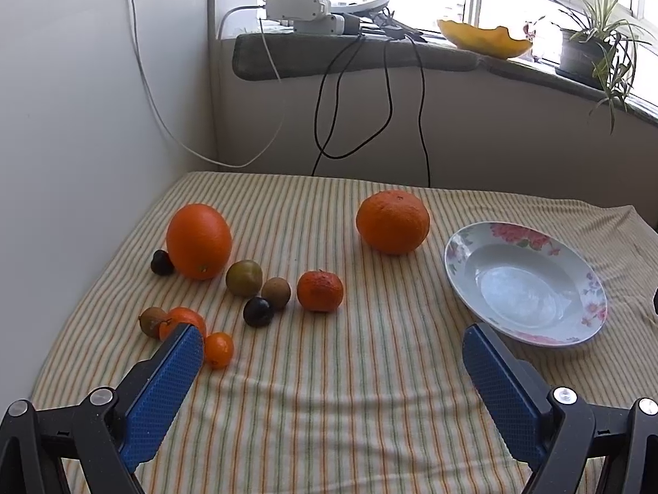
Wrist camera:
Could you estimate how far the yellow bowl at (496,41) is from the camera? A rough figure will do. Say it as you would aloud. forty-seven centimetres
The potted plant at (590,48) is how far from the camera? A rough figure will do. Say it as you would aloud. forty-four centimetres
Before I do anything, I need to know how wide the large orange at (392,222) is. A rough figure will do. Say it as you would aloud. seven centimetres
